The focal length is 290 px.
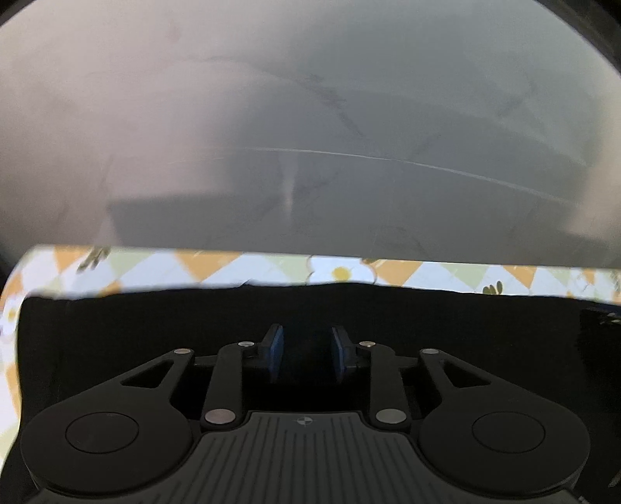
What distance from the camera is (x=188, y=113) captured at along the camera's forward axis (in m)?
0.315

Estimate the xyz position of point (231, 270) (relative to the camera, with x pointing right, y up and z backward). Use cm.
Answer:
(-6.1, -0.8, -22.0)

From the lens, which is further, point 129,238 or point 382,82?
point 129,238

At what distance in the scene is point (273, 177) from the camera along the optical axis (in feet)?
1.317

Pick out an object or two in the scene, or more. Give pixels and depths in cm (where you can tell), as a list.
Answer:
- black pants [156,330]
- checked cloth [253,267]: 22.3 cm

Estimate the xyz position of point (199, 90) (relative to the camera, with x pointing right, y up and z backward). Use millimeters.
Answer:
(-135, 209, -291)

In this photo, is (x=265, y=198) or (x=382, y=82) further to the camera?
(x=265, y=198)

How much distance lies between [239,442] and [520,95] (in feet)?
1.510

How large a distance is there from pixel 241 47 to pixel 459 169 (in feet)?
1.122

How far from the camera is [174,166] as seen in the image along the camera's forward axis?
379 millimetres

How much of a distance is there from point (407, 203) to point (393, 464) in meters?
0.436

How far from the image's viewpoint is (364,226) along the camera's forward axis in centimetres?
47.7

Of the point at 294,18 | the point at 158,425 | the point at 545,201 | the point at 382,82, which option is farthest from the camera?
the point at 545,201

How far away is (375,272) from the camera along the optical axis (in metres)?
0.230

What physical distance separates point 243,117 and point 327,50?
134 mm

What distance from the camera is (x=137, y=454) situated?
4.0 cm

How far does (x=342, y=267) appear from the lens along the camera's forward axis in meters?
0.231

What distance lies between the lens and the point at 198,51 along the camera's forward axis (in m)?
0.250
